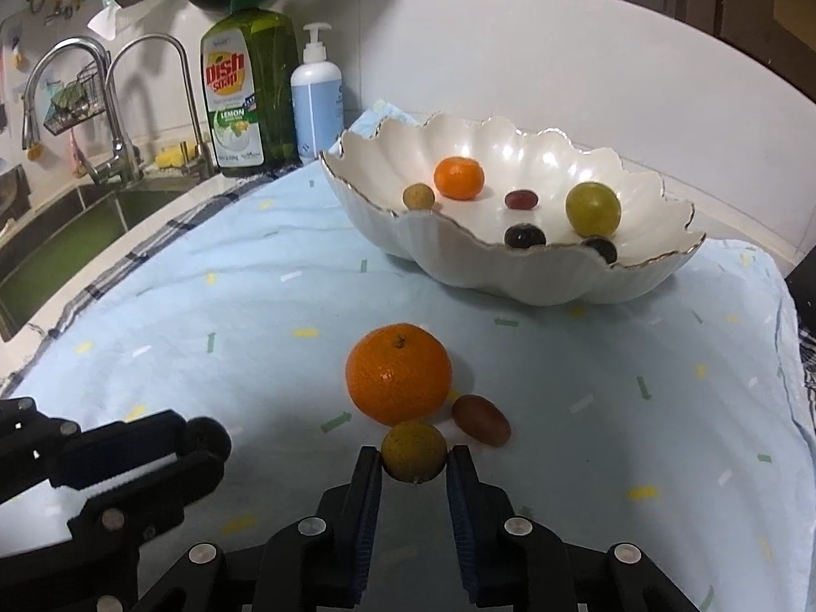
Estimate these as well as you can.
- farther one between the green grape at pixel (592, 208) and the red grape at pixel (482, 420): The green grape
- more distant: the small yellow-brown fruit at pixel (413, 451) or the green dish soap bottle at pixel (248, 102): The green dish soap bottle
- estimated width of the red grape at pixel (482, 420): 1.7 cm
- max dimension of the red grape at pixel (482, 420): 2.9 cm
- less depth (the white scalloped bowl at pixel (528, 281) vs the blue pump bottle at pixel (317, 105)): The white scalloped bowl
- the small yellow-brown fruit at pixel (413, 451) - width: 2.2 cm
